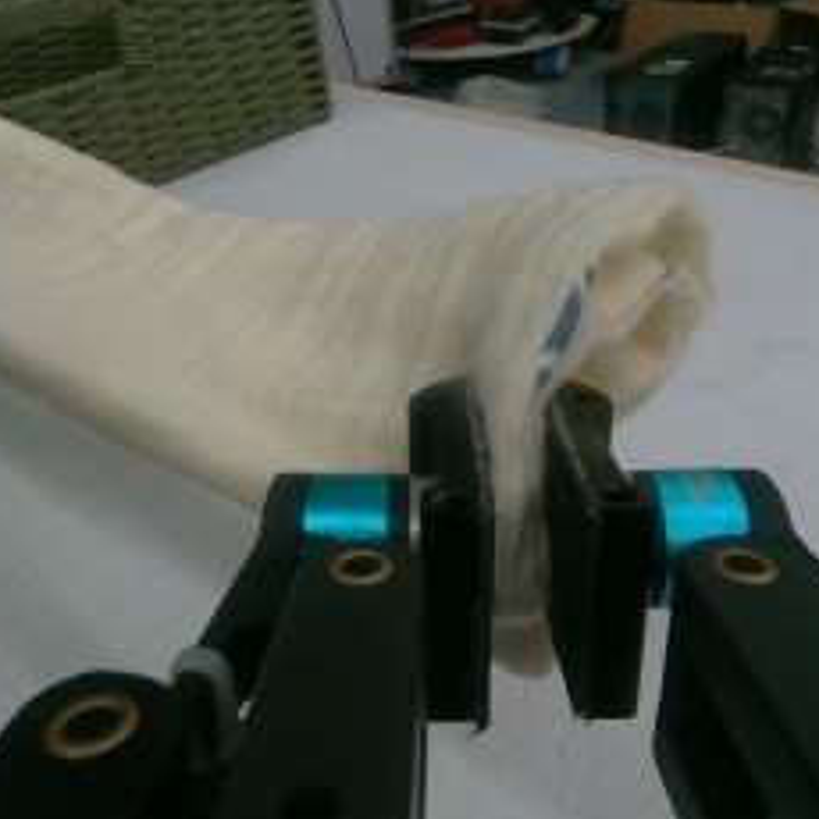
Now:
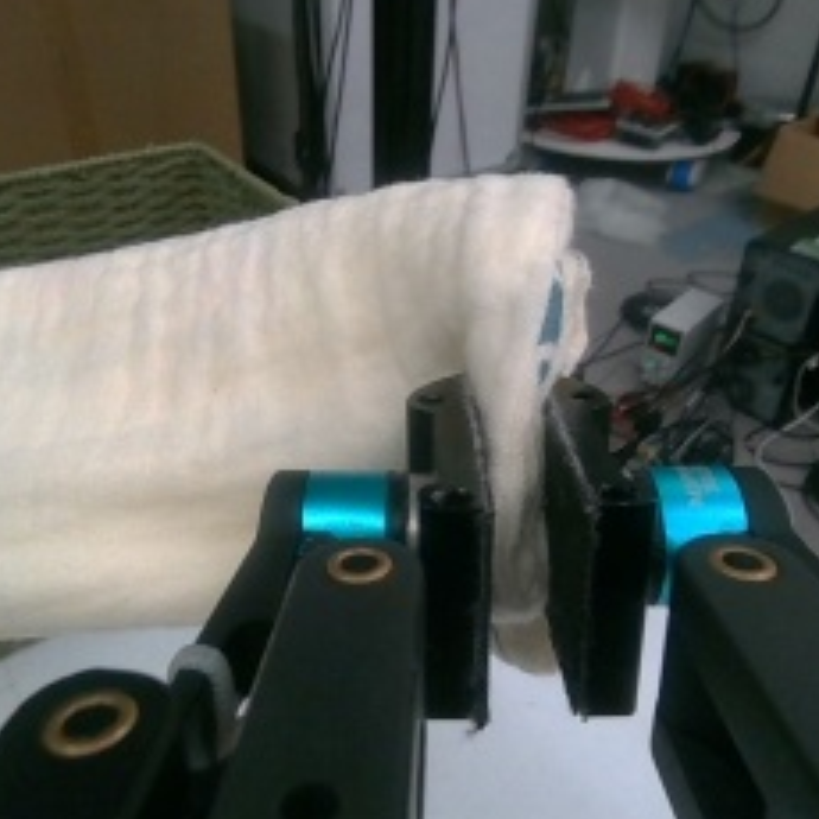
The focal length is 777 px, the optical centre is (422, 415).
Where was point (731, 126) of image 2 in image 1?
[587, 13]
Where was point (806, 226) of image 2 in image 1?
[656, 55]
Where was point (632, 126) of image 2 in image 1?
[495, 24]
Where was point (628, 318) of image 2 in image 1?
hidden
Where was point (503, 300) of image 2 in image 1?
moved
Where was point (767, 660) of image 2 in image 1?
on the gripper
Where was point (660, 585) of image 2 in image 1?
on the gripper
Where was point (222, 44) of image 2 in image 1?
out of view
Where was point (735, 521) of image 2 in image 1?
on the gripper
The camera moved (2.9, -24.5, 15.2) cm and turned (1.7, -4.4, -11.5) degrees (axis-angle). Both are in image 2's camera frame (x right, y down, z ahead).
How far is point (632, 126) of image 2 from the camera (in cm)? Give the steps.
In image 1: (495, 24)
Lens distortion: small
Corrected for the turn = (495, 24) rotated by (-1.7, 4.4, 11.5) degrees = (628, 75)
Shift in y = 75 − 126 = -51 px
Pixels from centre = 75 − 415 = -340 px
Depth = (focal length × move down − pixels from centre × move ahead) ÷ shift = (777 × (-24.5) − (-340) × 15.2) ÷ (-51) = (-19036.5 − (-5168)) ÷ (-51) = -13868.5 ÷ (-51) = 271.9 cm
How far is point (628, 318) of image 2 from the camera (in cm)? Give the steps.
In image 1: hidden, so can't triangulate
Depth by eye ≈ 196.1 cm
